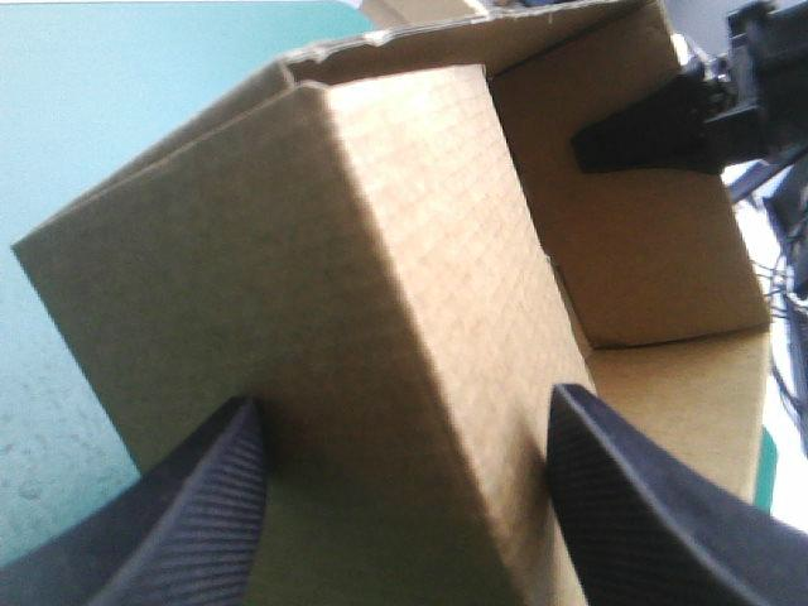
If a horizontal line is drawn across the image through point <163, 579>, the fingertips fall above it.
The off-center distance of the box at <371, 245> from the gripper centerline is 0.6 centimeters left.
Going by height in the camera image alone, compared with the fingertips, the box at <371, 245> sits higher.
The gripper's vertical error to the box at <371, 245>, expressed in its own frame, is 4.3 centimeters up.
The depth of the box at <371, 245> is 9.3 centimeters.
